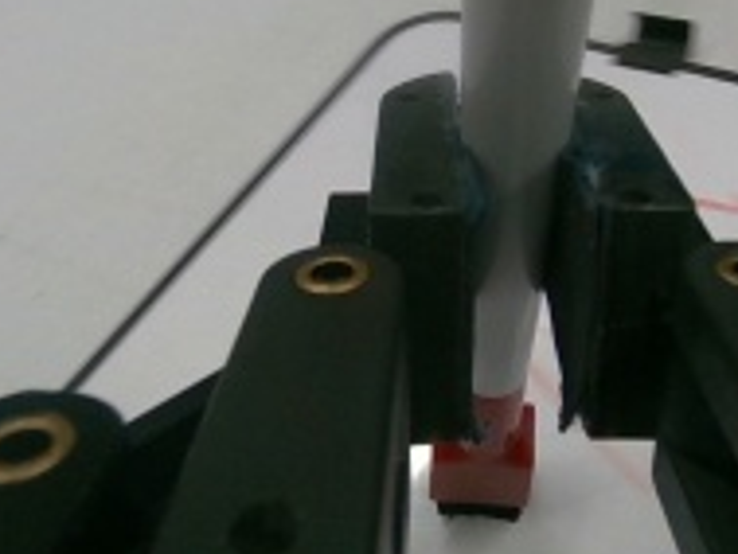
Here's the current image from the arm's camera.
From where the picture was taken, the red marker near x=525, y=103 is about 85 mm away.
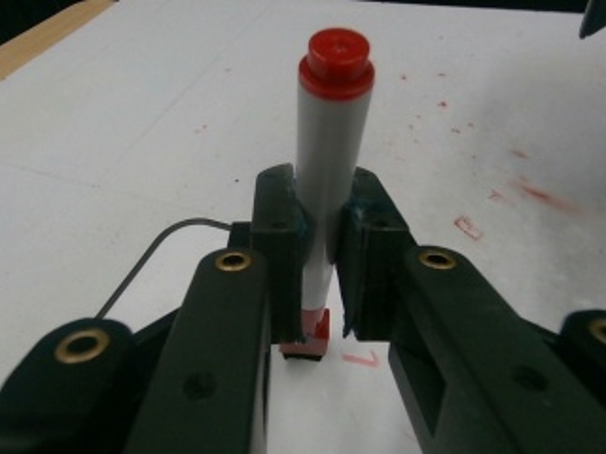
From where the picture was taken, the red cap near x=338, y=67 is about 67 mm away.
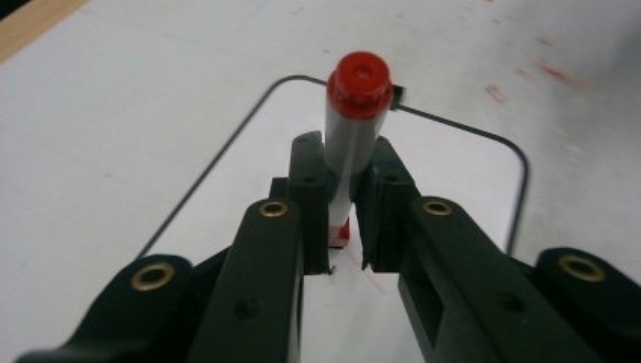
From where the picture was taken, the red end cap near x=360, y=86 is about 67 mm away.
